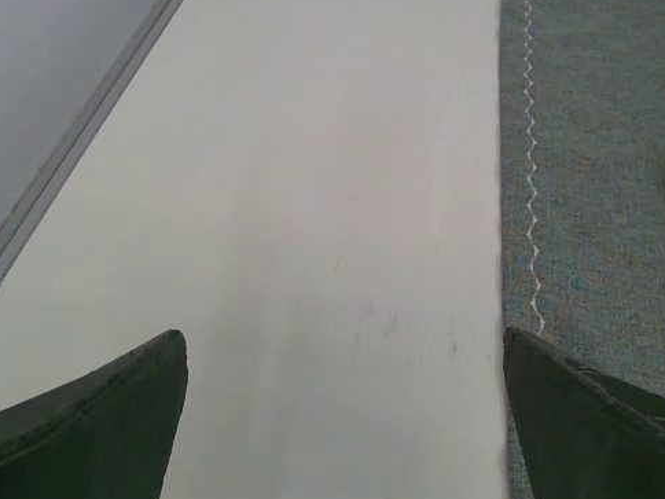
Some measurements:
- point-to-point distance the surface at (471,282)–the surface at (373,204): 3 in
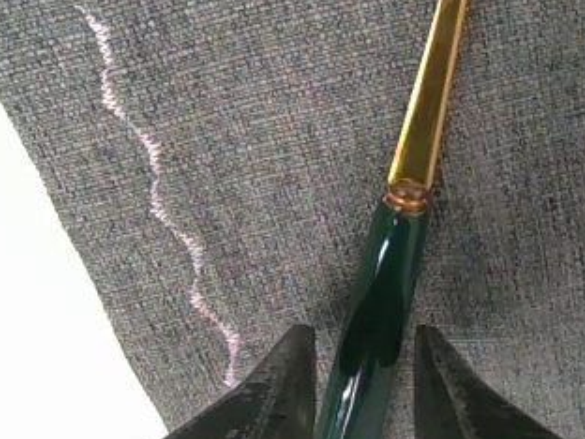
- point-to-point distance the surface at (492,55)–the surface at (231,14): 2 in
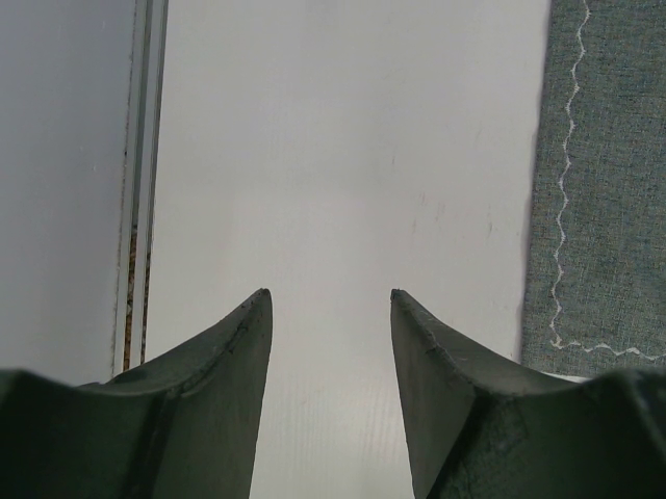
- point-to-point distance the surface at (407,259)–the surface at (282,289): 4 in
